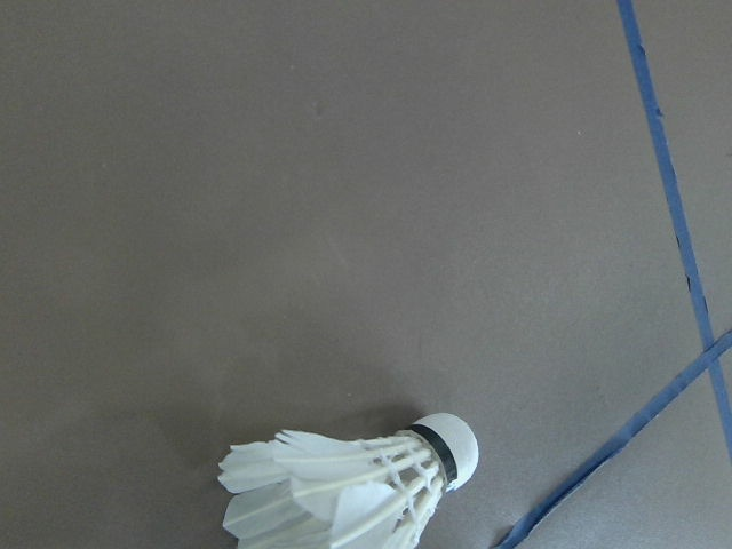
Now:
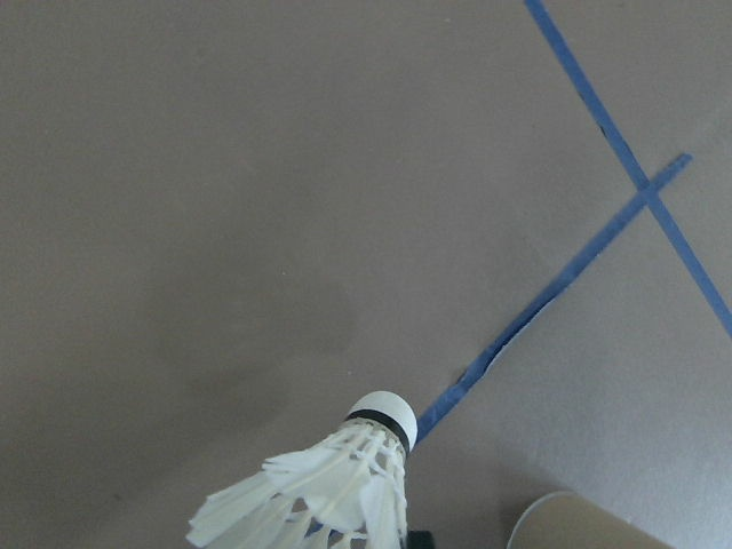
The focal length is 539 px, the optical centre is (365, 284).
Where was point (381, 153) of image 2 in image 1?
[481, 269]
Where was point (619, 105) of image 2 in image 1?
[706, 259]
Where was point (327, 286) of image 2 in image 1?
[391, 417]
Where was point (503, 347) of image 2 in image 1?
[553, 508]
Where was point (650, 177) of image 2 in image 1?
[716, 338]
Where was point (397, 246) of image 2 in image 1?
[474, 379]
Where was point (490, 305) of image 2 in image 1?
[549, 459]
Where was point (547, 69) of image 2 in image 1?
[654, 207]
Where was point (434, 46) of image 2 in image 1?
[558, 158]
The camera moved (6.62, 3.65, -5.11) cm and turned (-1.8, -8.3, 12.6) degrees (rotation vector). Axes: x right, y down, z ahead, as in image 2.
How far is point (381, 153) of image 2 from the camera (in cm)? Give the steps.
Same point in image 1: (481, 269)
Lens distortion: small
Without the rotation = (481, 269) rotated by (1.8, 8.3, -12.6) degrees = (557, 216)
Disparity in x = 557 − 381 = 176 px
Pixels from centre = 557 − 365 = 192 px
Depth = (focal length × move right − pixels from centre × move ahead) ÷ disparity = (539 × 6.62 − 192 × (-5.11)) ÷ 176 = (3568.18 − (-981.12)) ÷ 176 = 4549.3 ÷ 176 = 25.8 cm
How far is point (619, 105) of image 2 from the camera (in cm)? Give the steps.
Same point in image 1: (706, 259)
Lens distortion: small
Without the rotation = (706, 259) rotated by (1.8, 8.3, -12.6) degrees = (811, 147)
Disparity in x = 811 − 619 = 192 px
Pixels from centre = 811 − 365 = 446 px
Depth = (focal length × move right − pixels from centre × move ahead) ÷ disparity = (539 × 6.62 − 446 × (-5.11)) ÷ 192 = (3568.18 − (-2279.06)) ÷ 192 = 5847.24 ÷ 192 = 30.5 cm
